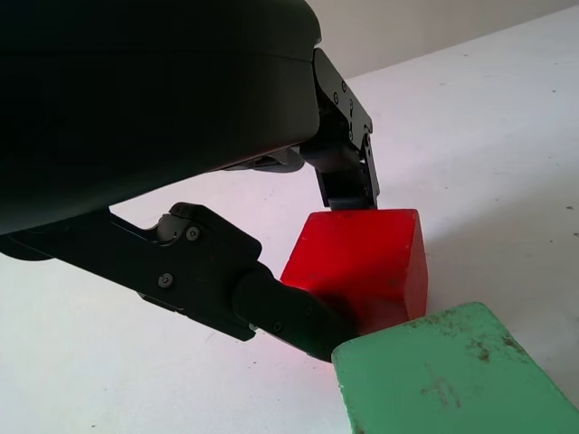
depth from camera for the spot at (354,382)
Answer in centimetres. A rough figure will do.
10 cm
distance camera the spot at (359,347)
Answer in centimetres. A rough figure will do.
10 cm
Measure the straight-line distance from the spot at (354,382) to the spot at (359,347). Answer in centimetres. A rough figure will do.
1 cm
